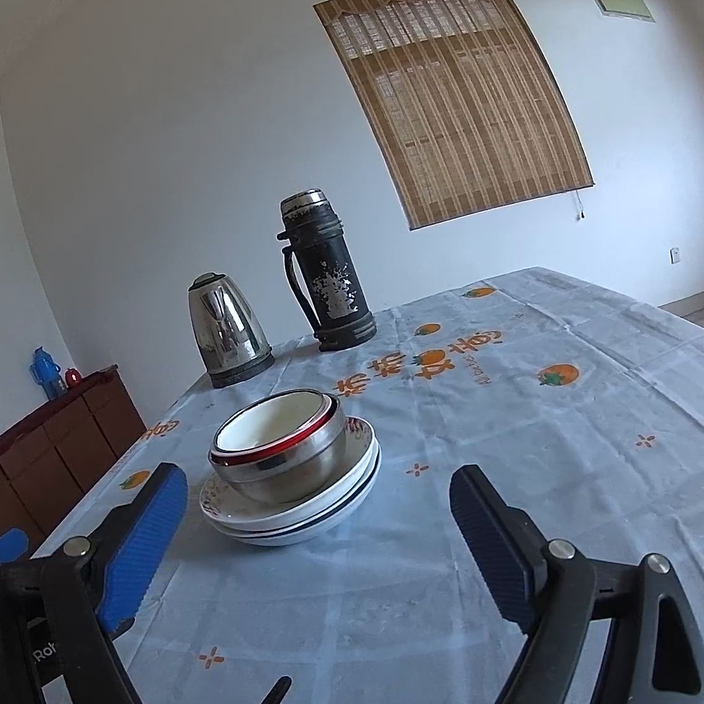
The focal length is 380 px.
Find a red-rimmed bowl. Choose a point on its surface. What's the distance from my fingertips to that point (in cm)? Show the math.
Where the fingertips would meet: pixel (319, 469), depth ≈ 12.9 cm
Red-rimmed bowl: pixel (276, 450), depth ≈ 28.2 cm
Ahead = object depth − fingertip depth = 28.2 − 12.9 = 15.3 cm
Right of the fingertips ≈ -3.1 cm
Down from the fingertips ≈ 2.9 cm
Total distance = √(ahead² + right² + down²) = √(15.3² + (-3.1)² + 2.9²) = 15.9 cm
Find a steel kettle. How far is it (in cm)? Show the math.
Location: (231, 338)
Opposite edges: (195, 338), (254, 315)
Size in the image = √((254 − 195)² + (338 − 315)²) = 63 px
Actual size ≈ 14.5 cm
Depth = focal length × actual size ÷ size in the image = 380 × 14.5 ÷ 63 = 87.5 cm
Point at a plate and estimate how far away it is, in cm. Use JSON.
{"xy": [220, 501], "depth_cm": 34.7}
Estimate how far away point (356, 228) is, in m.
1.952
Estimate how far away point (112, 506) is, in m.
0.471
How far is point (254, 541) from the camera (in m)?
0.288
